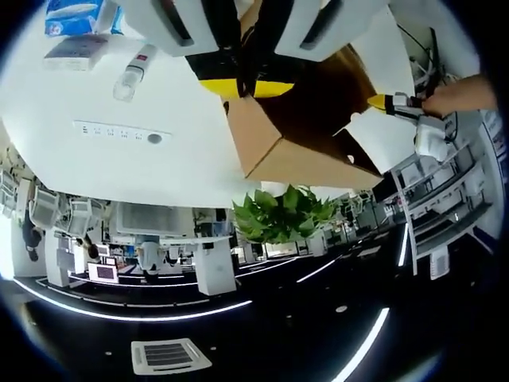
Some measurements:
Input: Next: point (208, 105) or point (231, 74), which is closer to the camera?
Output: Point (231, 74)
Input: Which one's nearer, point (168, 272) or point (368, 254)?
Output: Point (368, 254)
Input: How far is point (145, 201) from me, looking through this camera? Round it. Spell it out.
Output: Thirty inches
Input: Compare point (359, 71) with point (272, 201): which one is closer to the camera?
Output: Point (359, 71)
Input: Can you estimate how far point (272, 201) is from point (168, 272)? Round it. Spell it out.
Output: Two hundred sixty-seven inches
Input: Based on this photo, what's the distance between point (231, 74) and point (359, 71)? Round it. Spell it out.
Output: Twelve inches
